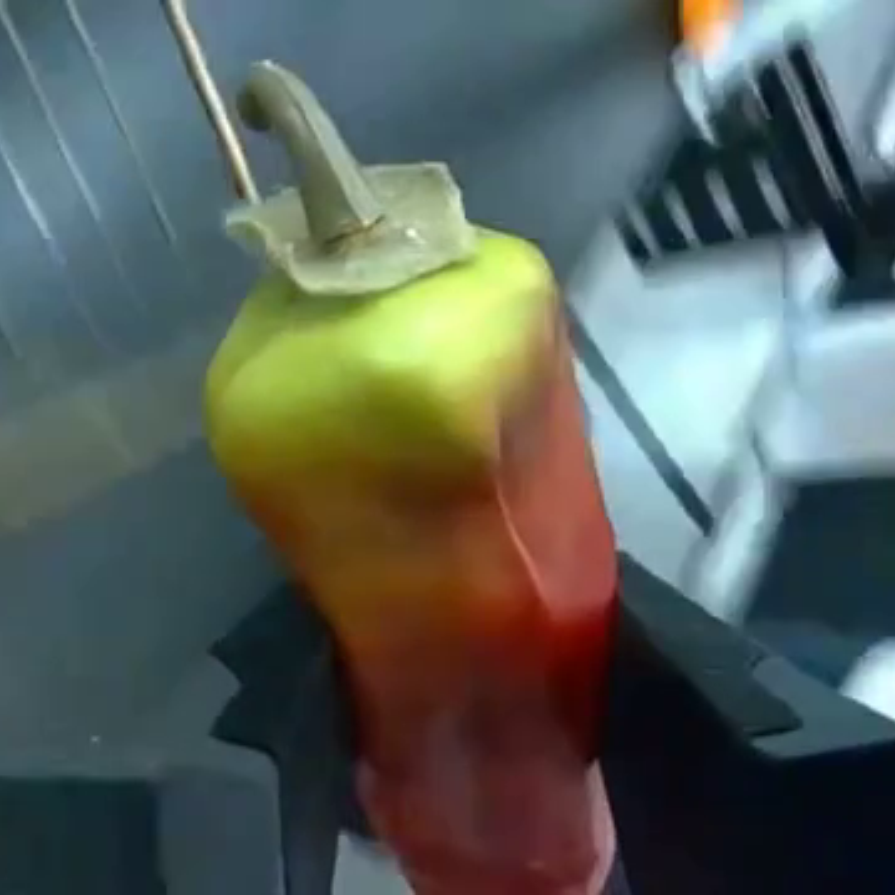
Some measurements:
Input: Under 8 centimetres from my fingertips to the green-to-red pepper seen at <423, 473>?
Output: yes
